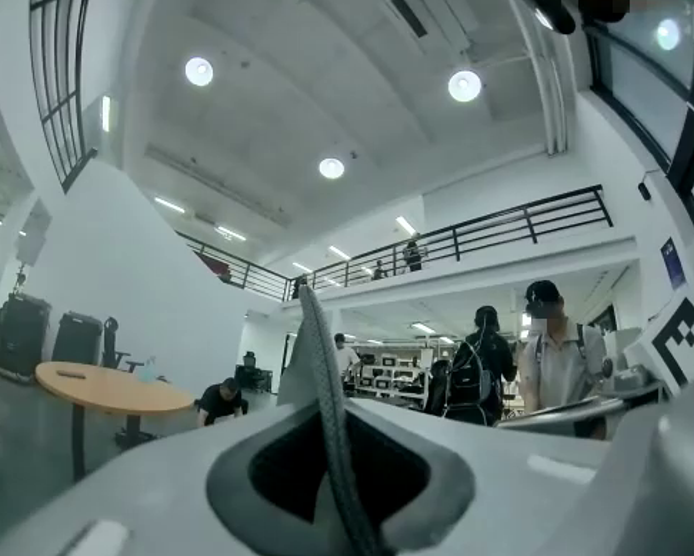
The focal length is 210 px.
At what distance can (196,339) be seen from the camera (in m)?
2.948

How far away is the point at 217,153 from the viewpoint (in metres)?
4.318

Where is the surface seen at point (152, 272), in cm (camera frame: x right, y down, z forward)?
(-300.9, -12.9, 261.5)

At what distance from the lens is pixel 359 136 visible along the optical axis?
419.6 cm

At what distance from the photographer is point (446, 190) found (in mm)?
4010

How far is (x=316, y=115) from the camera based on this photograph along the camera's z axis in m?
3.780

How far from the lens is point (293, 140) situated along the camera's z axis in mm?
4256

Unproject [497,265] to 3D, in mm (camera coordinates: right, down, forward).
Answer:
(2119, -199, 2740)

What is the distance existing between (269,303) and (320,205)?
10.260ft

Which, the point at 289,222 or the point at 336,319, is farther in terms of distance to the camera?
the point at 289,222

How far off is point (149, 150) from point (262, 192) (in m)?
3.251

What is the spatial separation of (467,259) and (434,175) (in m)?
2.110

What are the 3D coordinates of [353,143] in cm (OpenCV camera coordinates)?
(17.3, -294.8, 435.5)

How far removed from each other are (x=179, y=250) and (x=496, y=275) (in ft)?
16.421

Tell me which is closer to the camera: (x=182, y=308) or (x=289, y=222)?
(x=182, y=308)

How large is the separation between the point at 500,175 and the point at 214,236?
308.56 inches

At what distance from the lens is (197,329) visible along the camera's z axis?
3.013 metres

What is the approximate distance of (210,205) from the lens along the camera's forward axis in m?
5.612

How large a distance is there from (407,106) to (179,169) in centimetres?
555.8

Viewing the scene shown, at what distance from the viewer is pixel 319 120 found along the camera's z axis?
12.757 ft

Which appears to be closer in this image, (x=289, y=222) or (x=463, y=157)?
(x=463, y=157)

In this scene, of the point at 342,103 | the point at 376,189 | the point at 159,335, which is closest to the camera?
the point at 159,335

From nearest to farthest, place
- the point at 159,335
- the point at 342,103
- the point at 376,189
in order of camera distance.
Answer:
the point at 159,335, the point at 342,103, the point at 376,189
